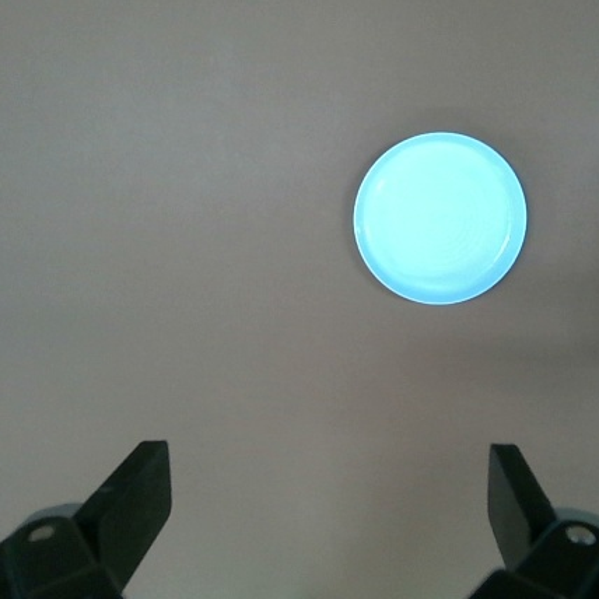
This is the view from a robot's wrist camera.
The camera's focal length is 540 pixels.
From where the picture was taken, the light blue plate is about 23.5 inches away.
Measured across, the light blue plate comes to 7.4 inches.
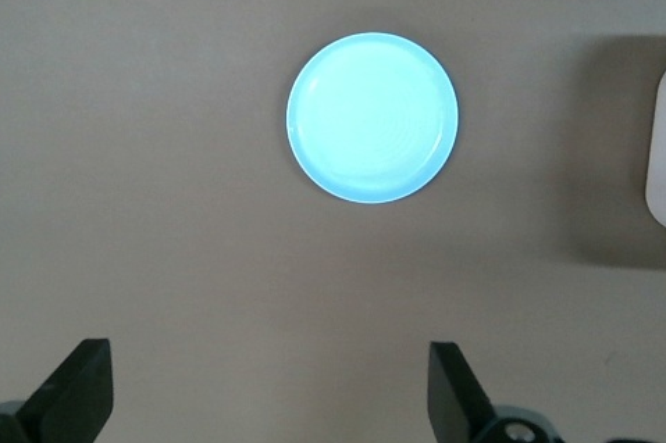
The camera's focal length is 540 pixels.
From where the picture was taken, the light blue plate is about 23.6 inches away.
